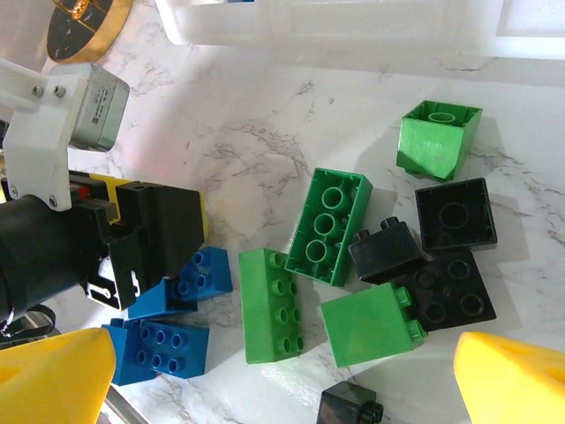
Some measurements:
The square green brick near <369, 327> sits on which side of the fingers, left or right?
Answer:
Right
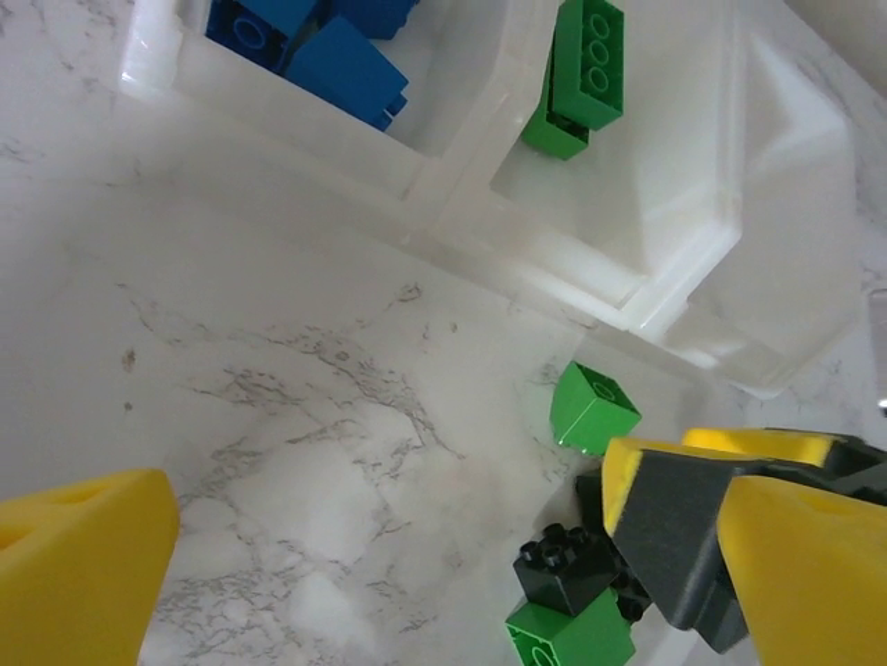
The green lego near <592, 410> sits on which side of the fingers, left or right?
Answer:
Right
